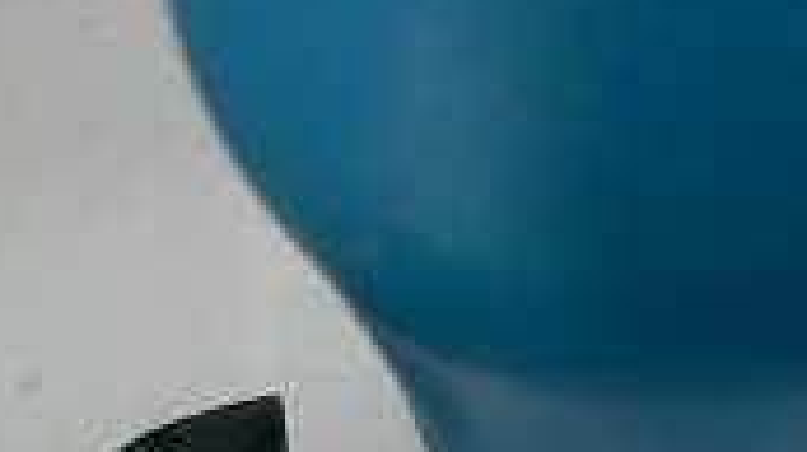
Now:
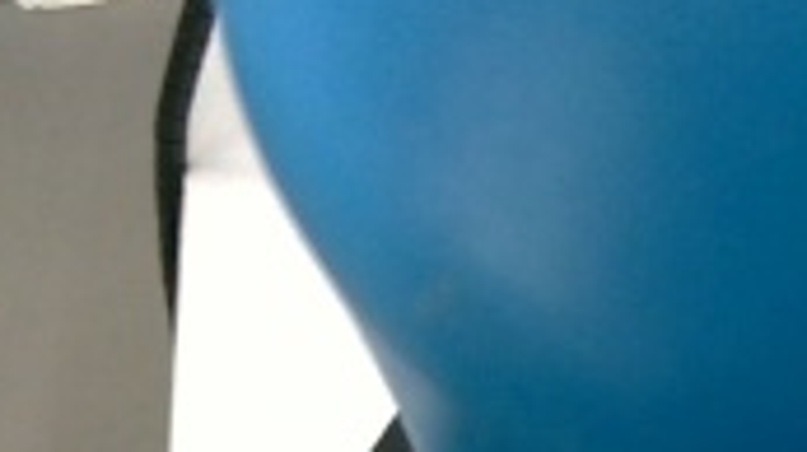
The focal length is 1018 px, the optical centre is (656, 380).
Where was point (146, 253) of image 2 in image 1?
hidden
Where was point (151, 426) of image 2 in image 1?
hidden
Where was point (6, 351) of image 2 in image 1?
out of view
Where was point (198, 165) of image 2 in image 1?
out of view
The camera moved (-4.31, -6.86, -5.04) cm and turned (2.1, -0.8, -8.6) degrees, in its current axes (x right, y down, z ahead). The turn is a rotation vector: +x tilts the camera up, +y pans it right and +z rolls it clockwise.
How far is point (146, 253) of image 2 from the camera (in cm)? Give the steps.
Match in image 1: hidden, so can't triangulate
Depth by eye: about 122.6 cm
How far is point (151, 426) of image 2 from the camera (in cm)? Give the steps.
Match in image 1: hidden, so can't triangulate
Depth by eye: about 108.1 cm
